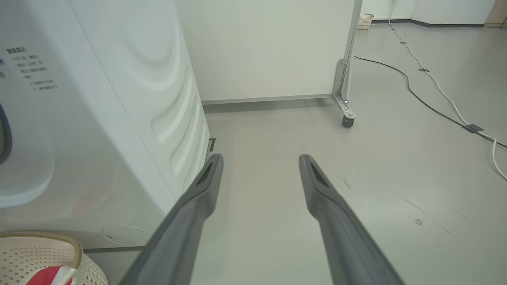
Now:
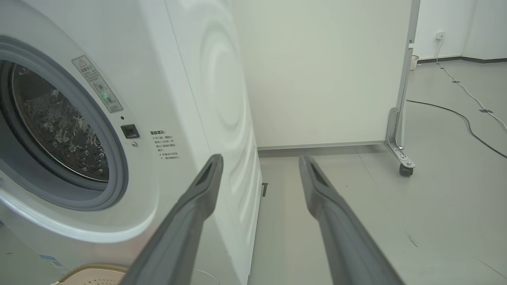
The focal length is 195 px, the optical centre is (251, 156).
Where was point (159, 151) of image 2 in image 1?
[27, 78]
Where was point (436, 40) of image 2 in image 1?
[391, 1]
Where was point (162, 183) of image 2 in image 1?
[47, 125]
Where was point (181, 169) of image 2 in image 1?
[64, 103]
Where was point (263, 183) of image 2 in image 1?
[211, 139]
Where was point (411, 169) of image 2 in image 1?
[352, 120]
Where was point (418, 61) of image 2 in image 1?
[372, 21]
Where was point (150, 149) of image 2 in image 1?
[16, 76]
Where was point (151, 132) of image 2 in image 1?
[8, 50]
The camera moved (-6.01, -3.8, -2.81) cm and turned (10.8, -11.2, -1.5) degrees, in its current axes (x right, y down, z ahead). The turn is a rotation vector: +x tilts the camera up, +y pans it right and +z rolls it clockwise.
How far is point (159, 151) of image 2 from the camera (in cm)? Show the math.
In image 1: (27, 78)
Lens distortion: too large to triangulate
Depth by eye ≈ 27.4 cm
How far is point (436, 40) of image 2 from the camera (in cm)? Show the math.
In image 1: (391, 1)
Lens distortion: too large to triangulate
Depth by eye ≈ 231.7 cm
